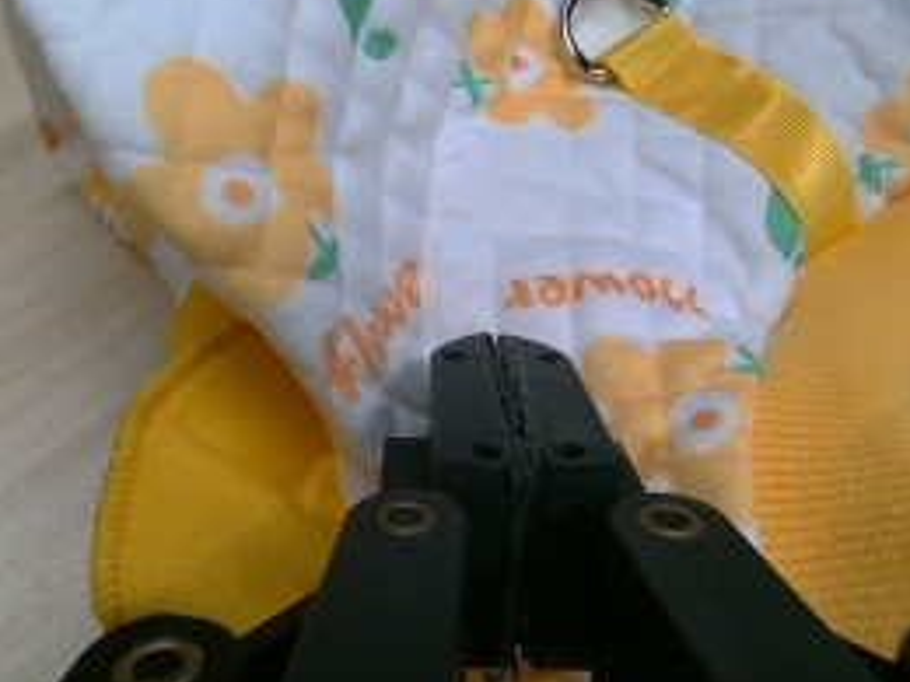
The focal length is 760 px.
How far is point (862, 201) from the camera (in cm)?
12.9
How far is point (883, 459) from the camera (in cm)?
9.1
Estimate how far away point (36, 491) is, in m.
0.111
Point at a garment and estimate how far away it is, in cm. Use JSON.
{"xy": [323, 124], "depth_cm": 10.0}
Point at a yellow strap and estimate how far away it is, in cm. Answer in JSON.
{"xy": [680, 75], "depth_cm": 13.3}
